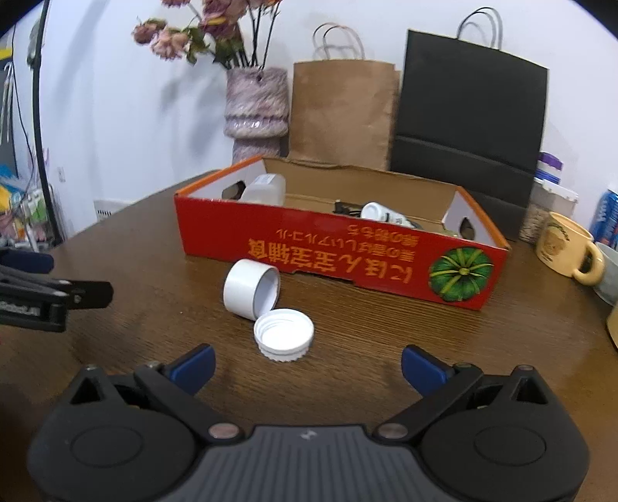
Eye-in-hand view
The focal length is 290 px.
The white cap @ (284, 331) width (m)? A rough figure will do. Answer: 0.04 metres.
Could you tell me how far apart the rough mottled vase @ (258, 96) and the white cap @ (284, 331) really are (m)? A rough figure will do. Answer: 0.46 metres.
